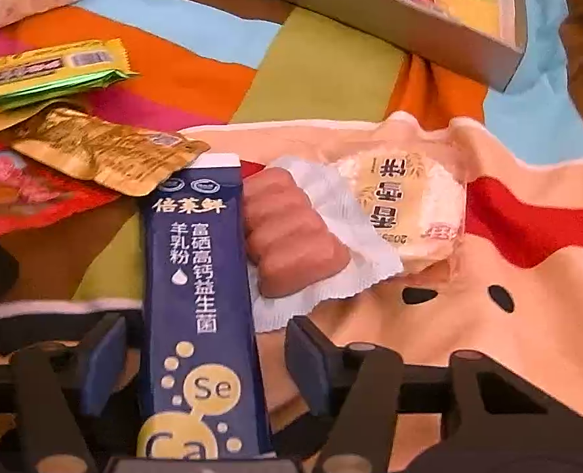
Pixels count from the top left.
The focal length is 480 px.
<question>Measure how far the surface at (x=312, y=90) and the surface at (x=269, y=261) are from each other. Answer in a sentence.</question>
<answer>The surface at (x=312, y=90) and the surface at (x=269, y=261) are 13.2 cm apart.</answer>
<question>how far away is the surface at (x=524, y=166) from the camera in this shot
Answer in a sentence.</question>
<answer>Looking through the camera, the surface at (x=524, y=166) is about 25.3 cm away.</answer>
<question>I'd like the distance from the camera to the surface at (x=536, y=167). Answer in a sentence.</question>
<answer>Seen from the camera, the surface at (x=536, y=167) lies at a depth of 25.5 cm.</answer>
